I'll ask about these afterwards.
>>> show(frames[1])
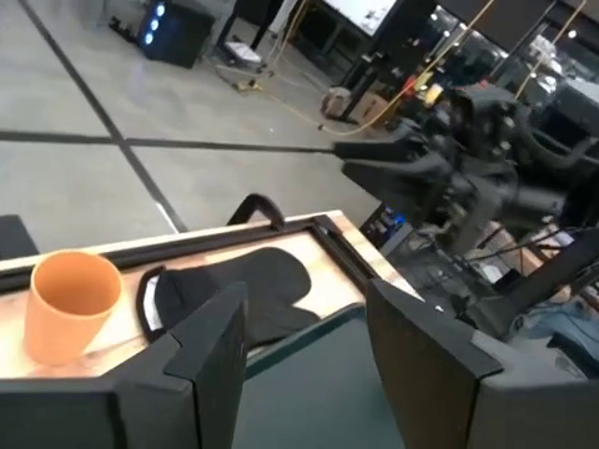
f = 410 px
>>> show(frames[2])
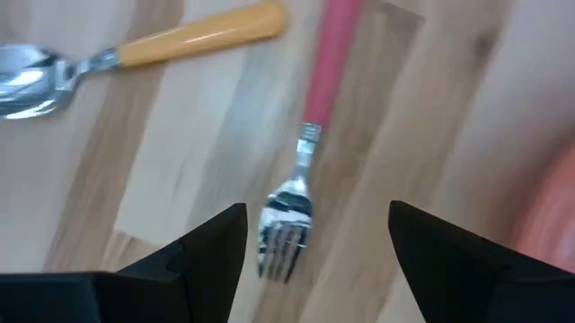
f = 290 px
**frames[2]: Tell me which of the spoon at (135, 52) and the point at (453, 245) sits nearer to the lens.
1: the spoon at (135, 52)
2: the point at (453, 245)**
2

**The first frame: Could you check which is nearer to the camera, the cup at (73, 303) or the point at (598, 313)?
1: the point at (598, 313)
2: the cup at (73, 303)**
2

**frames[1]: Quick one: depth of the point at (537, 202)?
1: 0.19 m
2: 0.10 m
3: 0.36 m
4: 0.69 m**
3

